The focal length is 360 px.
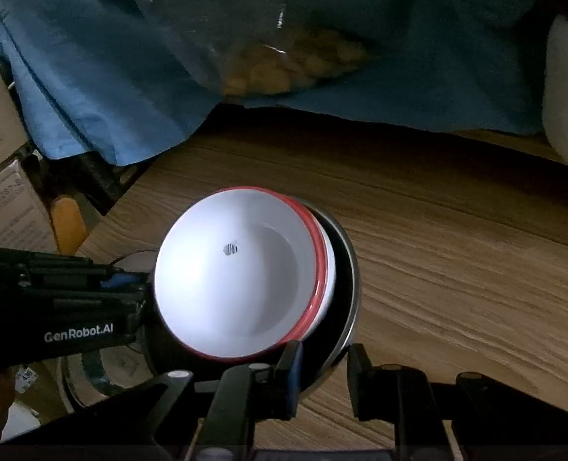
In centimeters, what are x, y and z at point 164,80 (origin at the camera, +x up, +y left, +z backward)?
(18.5, 14.9, -41.0)

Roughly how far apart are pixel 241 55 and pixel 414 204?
0.206 metres

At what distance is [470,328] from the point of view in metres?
0.213

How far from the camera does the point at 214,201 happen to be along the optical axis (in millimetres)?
172

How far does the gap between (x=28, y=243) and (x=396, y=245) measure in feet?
1.563

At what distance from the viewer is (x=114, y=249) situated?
1.310 feet

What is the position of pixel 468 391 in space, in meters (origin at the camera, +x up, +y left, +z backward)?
(-0.038, -0.043, -0.073)

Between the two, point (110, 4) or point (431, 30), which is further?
point (110, 4)

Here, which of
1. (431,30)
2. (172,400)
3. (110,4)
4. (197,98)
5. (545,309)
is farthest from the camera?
(197,98)

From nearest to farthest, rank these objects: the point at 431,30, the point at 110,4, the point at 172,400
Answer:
the point at 172,400, the point at 431,30, the point at 110,4

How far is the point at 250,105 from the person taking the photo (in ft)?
1.191

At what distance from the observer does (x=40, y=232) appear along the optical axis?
442 millimetres

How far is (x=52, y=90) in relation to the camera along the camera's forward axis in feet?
1.128

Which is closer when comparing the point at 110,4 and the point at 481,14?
the point at 481,14

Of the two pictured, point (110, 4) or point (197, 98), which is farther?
point (197, 98)

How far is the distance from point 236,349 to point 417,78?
0.841ft

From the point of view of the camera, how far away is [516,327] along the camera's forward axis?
200 millimetres

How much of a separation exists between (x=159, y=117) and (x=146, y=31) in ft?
0.383

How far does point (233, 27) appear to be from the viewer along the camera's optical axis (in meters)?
0.295

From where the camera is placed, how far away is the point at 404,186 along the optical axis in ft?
1.018

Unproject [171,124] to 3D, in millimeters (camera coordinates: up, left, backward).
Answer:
(137, 146, -447)

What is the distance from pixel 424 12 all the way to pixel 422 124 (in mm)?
106

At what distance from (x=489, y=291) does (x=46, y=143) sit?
0.490 meters
